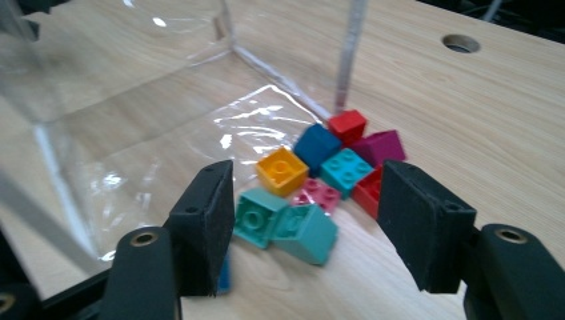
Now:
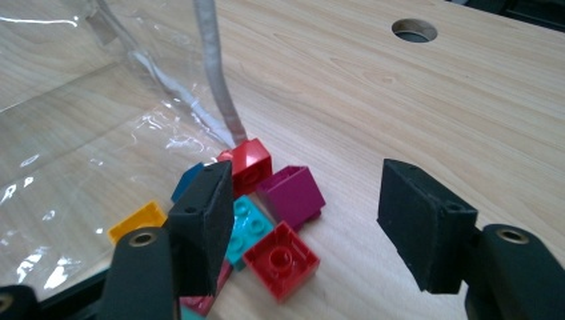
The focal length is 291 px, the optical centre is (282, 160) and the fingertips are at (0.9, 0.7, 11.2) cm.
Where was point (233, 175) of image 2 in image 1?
[341, 133]
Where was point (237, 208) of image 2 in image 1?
[346, 154]
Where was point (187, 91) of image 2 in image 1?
[287, 77]
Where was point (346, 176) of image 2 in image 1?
[416, 144]
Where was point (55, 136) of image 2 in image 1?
[185, 104]
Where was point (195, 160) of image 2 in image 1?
[300, 126]
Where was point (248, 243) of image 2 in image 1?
[356, 177]
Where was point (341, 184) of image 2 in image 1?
[413, 149]
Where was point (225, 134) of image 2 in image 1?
[321, 108]
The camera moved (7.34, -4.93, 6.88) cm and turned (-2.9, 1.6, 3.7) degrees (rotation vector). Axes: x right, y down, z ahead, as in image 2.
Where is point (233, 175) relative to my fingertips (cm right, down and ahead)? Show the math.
In image 1: (341, 133)
Lens distortion: small
Corrected for the turn = (341, 133) rotated by (2.9, -1.6, -3.7) degrees = (331, 115)
Disparity in x = 331 - 233 = 98 px
Pixels from centre = 331 - 282 = 49 px
Depth = (focal length * move right - pixels from centre * move ahead) / disparity = (291 * 7.34 - 49 * 6.88) / 98 = (2135.94 - 337.12) / 98 = 1798.82 / 98 = 18.4 cm
Right of the camera = (x - centre x) * depth / focal length = (233 - 282) * 18.4 / 291 = -3.1 cm
Down from the camera = (y - centre y) * depth / focal length = (175 - 160) * 18.4 / 291 = 0.9 cm
From the fingertips = (right, down, depth) - fingertips = (-3.1, 0.9, 18.4) - (0.9, 0.7, 11.2) = (-4.0, 0.2, 7.2) cm
Between the fingers? no
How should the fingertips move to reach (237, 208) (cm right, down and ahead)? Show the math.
In image 1: (346, 154)
Lens distortion: small
Corrected for the turn = (346, 154) rotated by (2.9, -1.6, -3.7) degrees = (337, 135)
Disparity in x = 337 - 237 = 100 px
Pixels from centre = 337 - 282 = 55 px
Depth = (focal length * move right - pixels from centre * move ahead) / disparity = (291 * 7.34 - 55 * 6.88) / 100 = (2135.94 - 378.4) / 100 = 1757.54 / 100 = 17.6 cm
Right of the camera = (x - centre x) * depth / focal length = (237 - 282) * 17.6 / 291 = -2.7 cm
Down from the camera = (y - centre y) * depth / focal length = (208 - 160) * 17.6 / 291 = 2.9 cm
From the fingertips = (right, down, depth) - fingertips = (-2.7, 2.9, 17.6) - (0.9, 0.7, 11.2) = (-3.6, 2.2, 6.4) cm
Between the fingers? no
